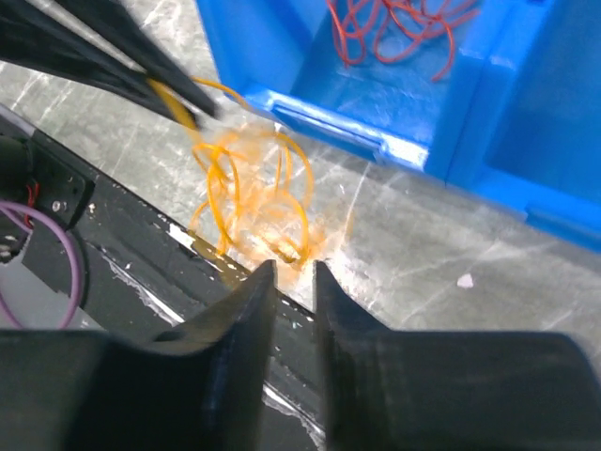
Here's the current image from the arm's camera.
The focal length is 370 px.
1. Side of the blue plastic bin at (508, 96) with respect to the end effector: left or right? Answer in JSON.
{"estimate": "right"}
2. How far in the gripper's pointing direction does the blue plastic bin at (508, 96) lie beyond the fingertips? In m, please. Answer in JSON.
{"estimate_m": 0.045}
